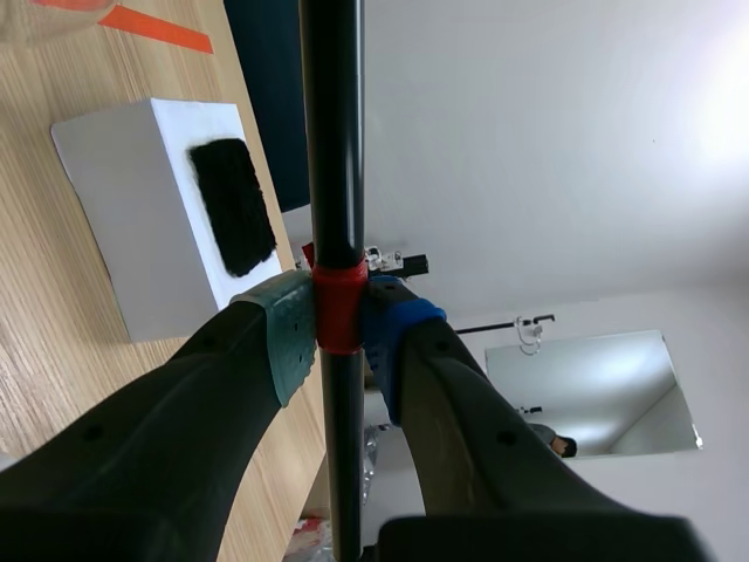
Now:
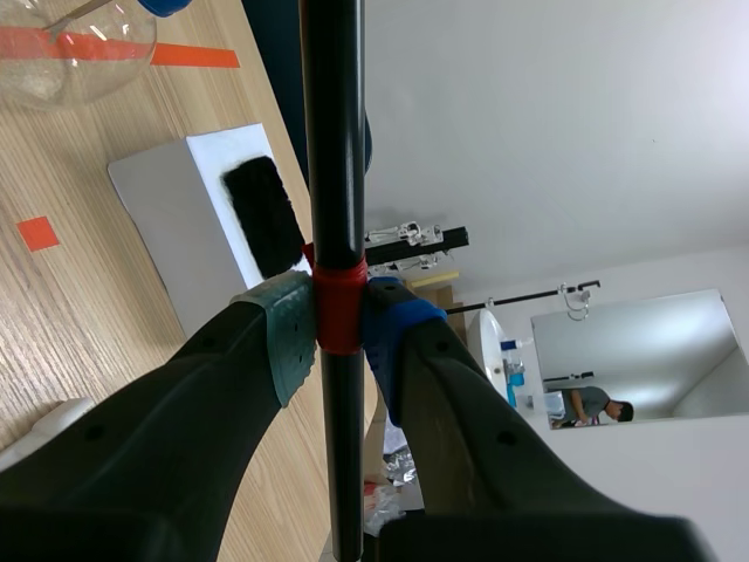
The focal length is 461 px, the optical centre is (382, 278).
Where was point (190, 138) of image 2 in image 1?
[155, 101]
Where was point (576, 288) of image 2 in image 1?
[531, 321]
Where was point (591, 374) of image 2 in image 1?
[539, 409]
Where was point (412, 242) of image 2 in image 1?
[372, 267]
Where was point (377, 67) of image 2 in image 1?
hidden
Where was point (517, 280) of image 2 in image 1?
[473, 312]
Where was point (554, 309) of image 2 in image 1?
[507, 342]
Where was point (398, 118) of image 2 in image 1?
[366, 141]
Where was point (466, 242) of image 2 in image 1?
[425, 270]
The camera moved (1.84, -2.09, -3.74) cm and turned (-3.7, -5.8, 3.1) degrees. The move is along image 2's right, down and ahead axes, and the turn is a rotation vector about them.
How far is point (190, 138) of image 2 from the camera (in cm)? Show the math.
In image 1: (155, 101)
Lens distortion: small
Without the rotation = (155, 101) rotated by (3.7, 5.8, -3.1) degrees = (196, 86)
Disparity in y = 86 - 138 = -52 px
Pixels from centre = 86 - 278 = -192 px
Depth = (focal length * move down - pixels from centre * move ahead) / disparity = (461 * (-2.09) - (-192) * (-3.74)) / (-52) = (-963.49 - 718.08) / (-52) = -1681.57 / (-52) = 32.3 cm
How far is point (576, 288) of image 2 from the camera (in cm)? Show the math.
In image 1: (531, 321)
Lens distortion: small
Without the rotation = (531, 321) rotated by (3.7, 5.8, -3.1) degrees = (585, 283)
Disparity in x = 585 - 576 = 9 px, too small to triangulate
Depth ≈ 196.7 cm
